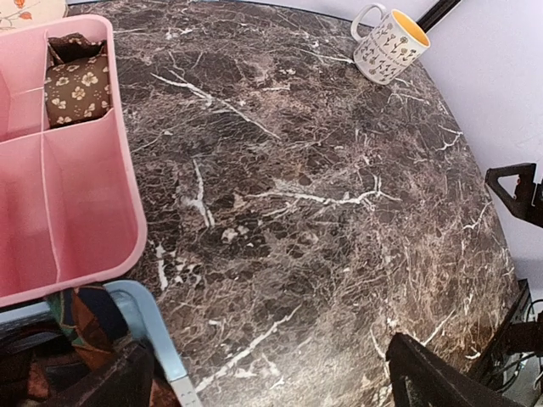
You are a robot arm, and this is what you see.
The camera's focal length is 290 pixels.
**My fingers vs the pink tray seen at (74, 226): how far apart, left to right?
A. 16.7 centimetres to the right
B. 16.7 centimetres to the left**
B. 16.7 centimetres to the left

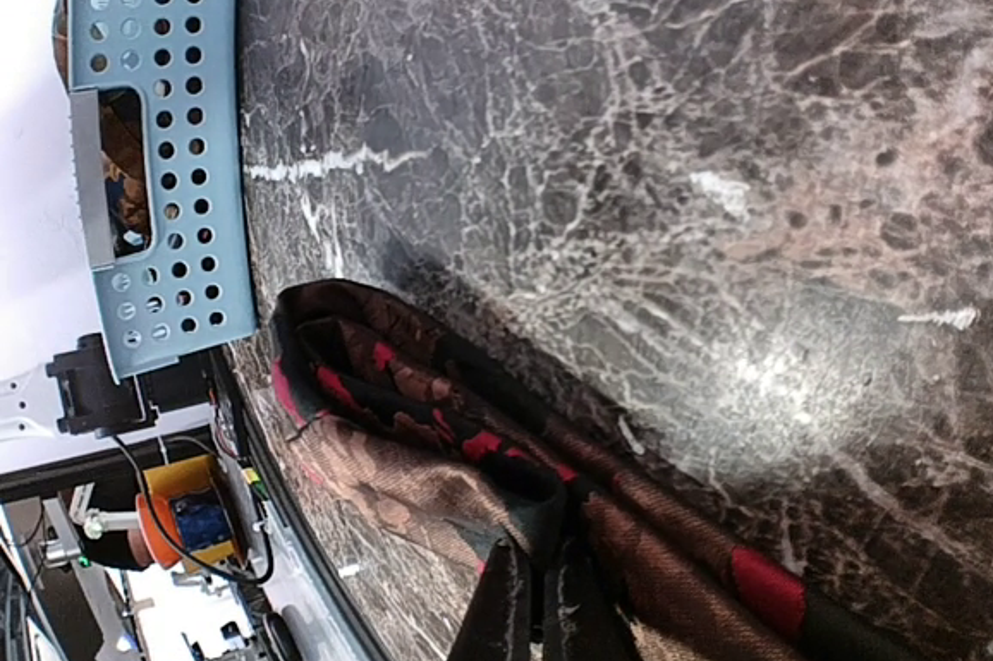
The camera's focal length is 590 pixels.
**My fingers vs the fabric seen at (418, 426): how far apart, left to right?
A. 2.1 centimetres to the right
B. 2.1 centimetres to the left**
B. 2.1 centimetres to the left

